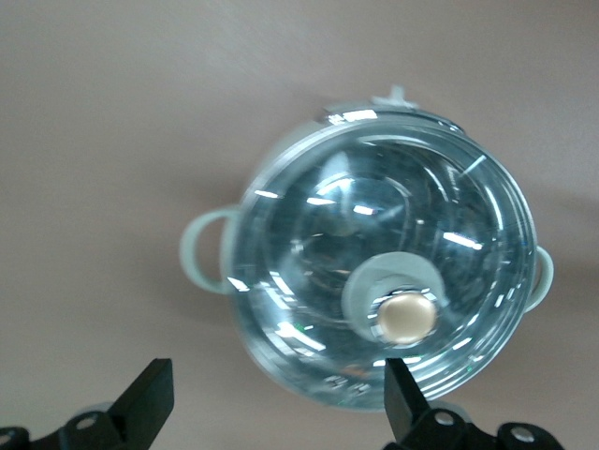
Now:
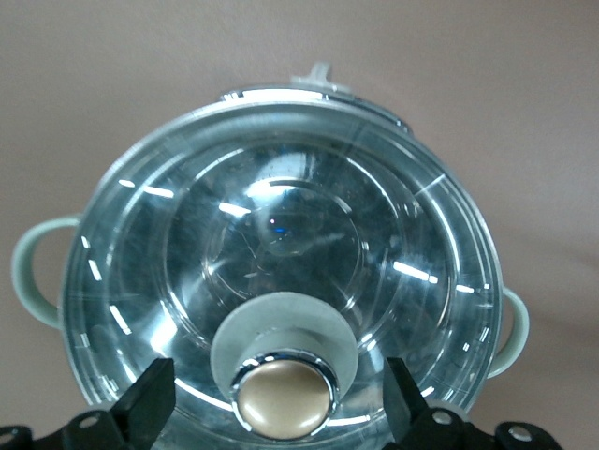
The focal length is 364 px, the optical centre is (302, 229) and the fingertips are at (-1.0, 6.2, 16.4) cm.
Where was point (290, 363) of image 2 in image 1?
[408, 294]
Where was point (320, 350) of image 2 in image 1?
[422, 286]
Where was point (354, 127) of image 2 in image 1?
[425, 134]
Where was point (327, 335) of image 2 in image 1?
[422, 278]
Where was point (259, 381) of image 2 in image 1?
[390, 308]
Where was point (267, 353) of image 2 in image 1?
[392, 290]
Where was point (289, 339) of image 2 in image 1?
[403, 280]
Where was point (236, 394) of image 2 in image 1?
[374, 320]
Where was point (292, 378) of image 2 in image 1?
[410, 303]
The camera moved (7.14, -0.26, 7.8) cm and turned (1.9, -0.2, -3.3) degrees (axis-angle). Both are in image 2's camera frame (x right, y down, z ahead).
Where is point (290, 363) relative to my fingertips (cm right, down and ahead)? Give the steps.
Same point in image 1: (408, 294)
Lens distortion: small
Corrected for the turn = (408, 294) rotated by (-1.9, 0.2, 3.3) degrees = (406, 313)
Disparity in x = 406 - 290 = 116 px
Pixels from centre = 406 - 302 = 104 px
Depth = (focal length × move right - pixels from centre × move ahead) / disparity = (364 × 7.14 - 104 × 7.8) / 116 = (2598.96 - 811.2) / 116 = 1787.76 / 116 = 15.4 cm
Right of the camera = (x - centre x) × depth / focal length = (290 - 302) × 15.4 / 364 = -0.5 cm
Down from the camera = (y - centre y) × depth / focal length = (363 - 229) × 15.4 / 364 = 5.7 cm
Offset = (right, down, depth) - fingertips = (-0.5, 5.7, 15.4) - (-1.0, 6.2, 16.4) = (0.5, -0.5, -1.0) cm
Between the fingers? yes
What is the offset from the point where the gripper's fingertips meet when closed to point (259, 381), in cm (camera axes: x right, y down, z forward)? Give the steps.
Same point in image 1: (390, 308)
Lens distortion: small
Corrected for the turn = (390, 308) rotated by (-1.9, 0.2, 3.3) degrees = (387, 326)
Disparity in x = 387 - 259 = 128 px
Pixels from centre = 387 - 302 = 85 px
Depth = (focal length × move right - pixels from centre × move ahead) / disparity = (364 × 7.14 - 85 × 7.8) / 128 = (2598.96 - 663) / 128 = 1935.96 / 128 = 15.1 cm
Right of the camera = (x - centre x) × depth / focal length = (259 - 302) × 15.1 / 364 = -1.8 cm
Down from the camera = (y - centre y) × depth / focal length = (381 - 229) × 15.1 / 364 = 6.3 cm
Offset = (right, down, depth) - fingertips = (-1.8, 6.3, 15.1) - (-1.0, 6.2, 16.4) = (-0.8, 0.1, -1.3) cm
Between the fingers? yes
